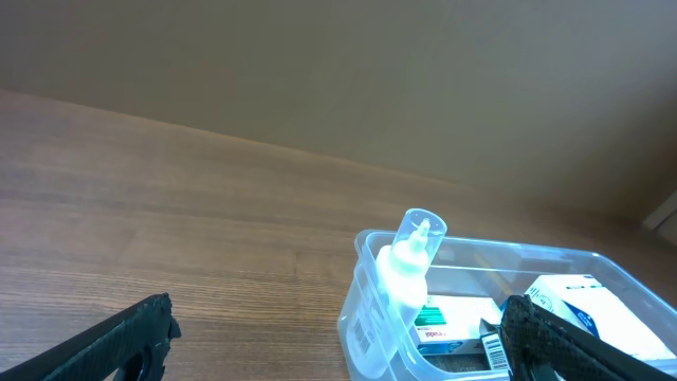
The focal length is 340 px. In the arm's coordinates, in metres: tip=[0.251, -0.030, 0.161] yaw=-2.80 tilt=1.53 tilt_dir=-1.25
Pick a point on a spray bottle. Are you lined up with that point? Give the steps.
Spray bottle: at (407, 269)
Where the gripper would land if lowered vertically: below the picture
Gap right in the picture ≈ 0.071 m
Gap up in the picture ≈ 0.113 m
Picture right, in the arm's axes = (cos(yaw), sin(yaw)) = (cos(-2.80), sin(-2.80)) = (-0.942, -0.335)
Picture up, in the arm's axes = (-sin(yaw), cos(yaw)) = (0.335, -0.942)
Move = gap right × picture right + gap up × picture up = 0.071 × (-0.942, -0.335) + 0.113 × (0.335, -0.942) = (-0.029, -0.130) m
Target = tip + move = (0.251, -0.030) + (-0.029, -0.130) = (0.222, -0.160) m
Length of the move = √((-0.029)² + (-0.130)²) = 0.133 m
Lined up (within 0.02 m)? 0.133 ≥ 0.02, so no
